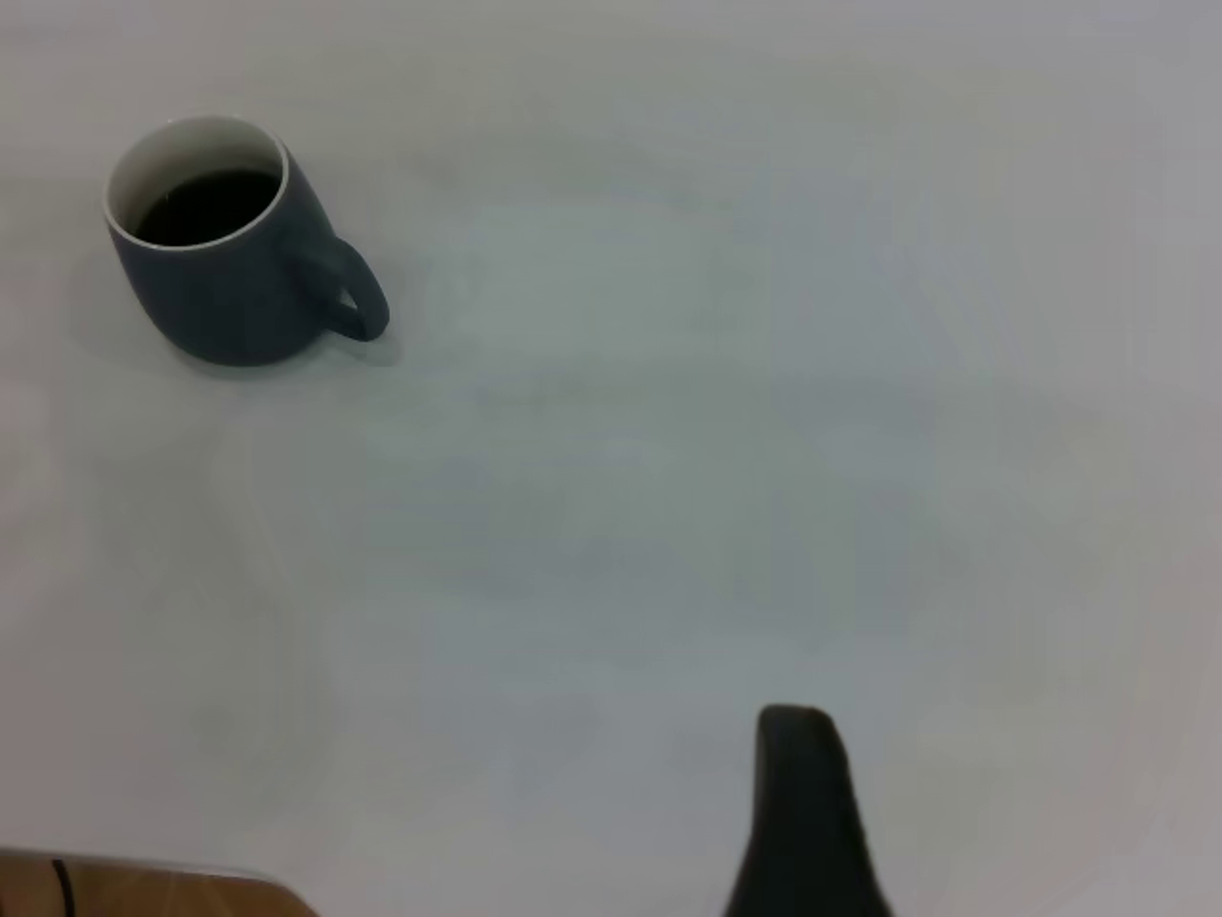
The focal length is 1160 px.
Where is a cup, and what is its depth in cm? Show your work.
Location: (239, 297)
Edges: (149, 314), (316, 199)
Apparent size = sqrt((316 - 149)^2 + (314 - 199)^2) = 203 px
Actual size ≈ 9.2 cm
Distance = focal length * actual size / apparent size = 1160 * 9.2 / 203 = 52.6 cm
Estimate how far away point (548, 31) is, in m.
0.675
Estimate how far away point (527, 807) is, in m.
0.460
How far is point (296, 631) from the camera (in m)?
0.497
